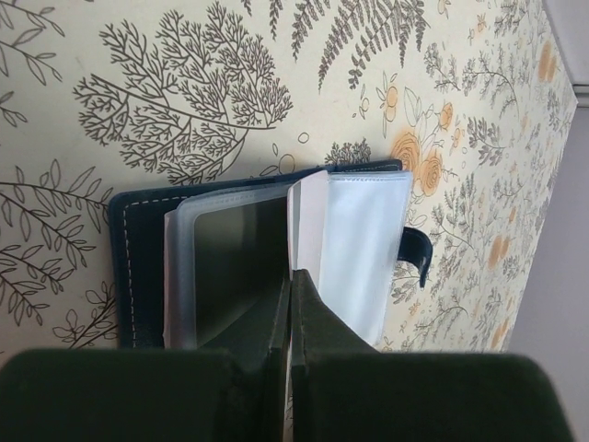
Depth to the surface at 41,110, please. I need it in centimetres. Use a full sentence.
Relative to the camera, the surface at 41,110 sits at a depth of 9 cm.
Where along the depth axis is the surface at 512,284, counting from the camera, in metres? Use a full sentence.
The surface at 512,284 is at a depth of 0.54 m.
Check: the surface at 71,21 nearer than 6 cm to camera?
nope
